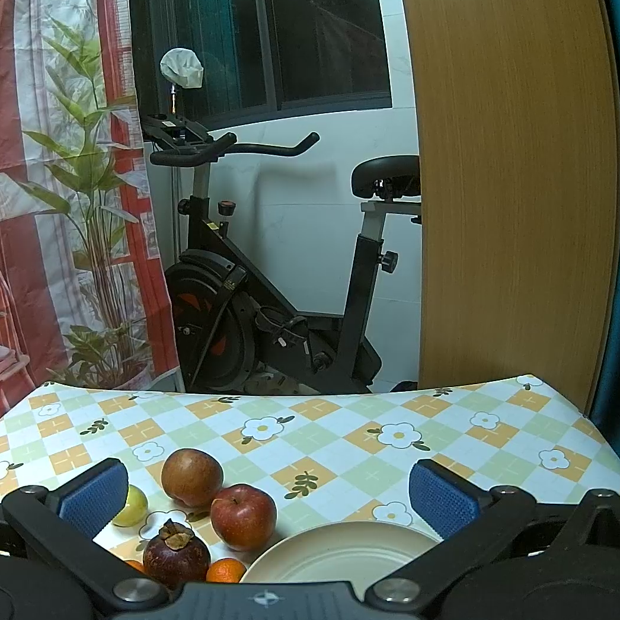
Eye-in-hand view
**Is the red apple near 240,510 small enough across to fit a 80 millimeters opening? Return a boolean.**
true

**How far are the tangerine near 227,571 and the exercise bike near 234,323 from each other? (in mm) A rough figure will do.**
1066

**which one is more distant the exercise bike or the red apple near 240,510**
exercise bike

